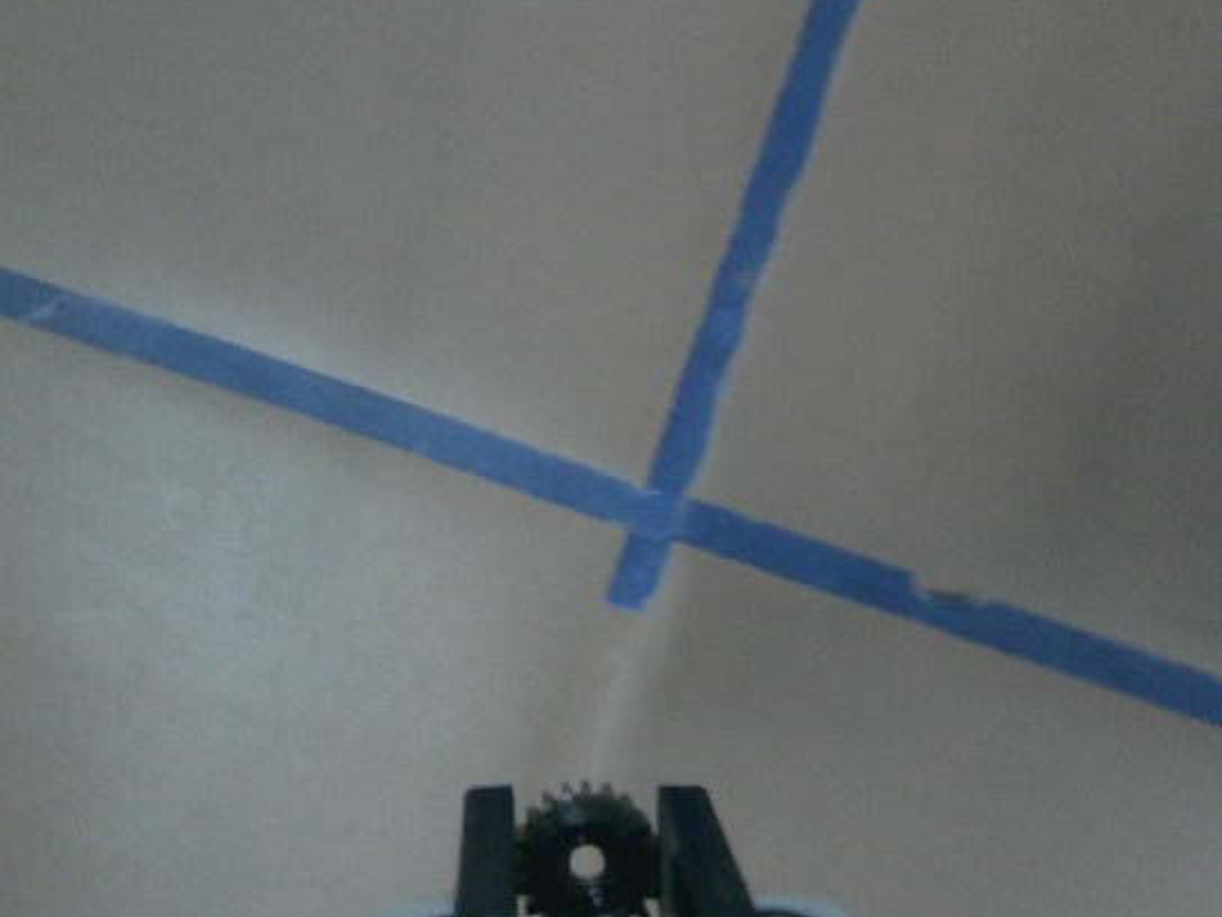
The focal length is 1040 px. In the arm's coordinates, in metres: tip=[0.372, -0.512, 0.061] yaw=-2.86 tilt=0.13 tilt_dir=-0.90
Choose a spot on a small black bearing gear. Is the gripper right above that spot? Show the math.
Small black bearing gear: at (589, 891)
Going straight down, the gripper lands at: (584, 848)
Error right in the image ≈ 0.001 m
Error up in the image ≈ -0.007 m
Image right, in the arm's axes = (cos(yaw), sin(yaw)) = (cos(-2.86), sin(-2.86)) = (-0.961, -0.278)
Image up, in the arm's axes = (-sin(yaw), cos(yaw)) = (0.278, -0.961)
Move = error right × image right + error up × image up = 0.001 × (-0.961, -0.278) + (-0.007) × (0.278, -0.961) = (-0.003, 0.006) m
Target = tip + move = (0.372, -0.512) + (-0.003, 0.006) = (0.369, -0.506) m
Length of the move = √((-0.003)² + 0.006²) = 0.007 m
Lined up (within 0.02 m)? 0.007 < 0.02, so yes
